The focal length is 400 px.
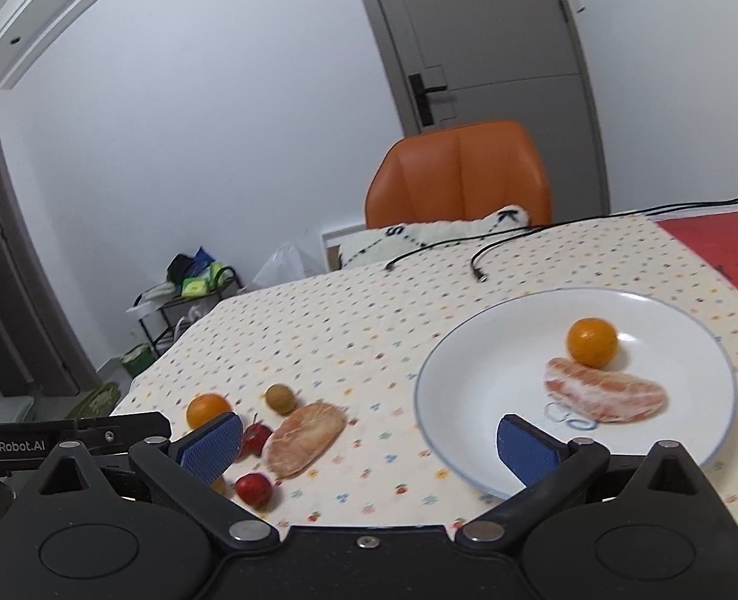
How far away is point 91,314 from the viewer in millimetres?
2338

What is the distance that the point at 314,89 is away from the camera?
5.250ft

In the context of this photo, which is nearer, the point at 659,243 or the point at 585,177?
the point at 659,243

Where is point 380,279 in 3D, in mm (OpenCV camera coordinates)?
(16, -28, 546)

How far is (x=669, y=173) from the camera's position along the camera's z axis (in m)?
0.992

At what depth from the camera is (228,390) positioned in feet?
1.263

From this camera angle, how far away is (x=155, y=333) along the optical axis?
2132 mm

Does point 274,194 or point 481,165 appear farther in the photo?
point 274,194

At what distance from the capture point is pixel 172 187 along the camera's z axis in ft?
6.162

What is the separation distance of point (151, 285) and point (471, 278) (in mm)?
2226

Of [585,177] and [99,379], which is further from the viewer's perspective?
[99,379]

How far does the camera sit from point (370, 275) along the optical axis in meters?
0.570

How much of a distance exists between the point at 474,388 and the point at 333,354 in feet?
0.542

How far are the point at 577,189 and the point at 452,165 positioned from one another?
101.5cm

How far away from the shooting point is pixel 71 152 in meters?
1.829

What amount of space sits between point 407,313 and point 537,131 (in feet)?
4.956

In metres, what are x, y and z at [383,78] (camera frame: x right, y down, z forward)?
(0.065, -0.965, 1.543)
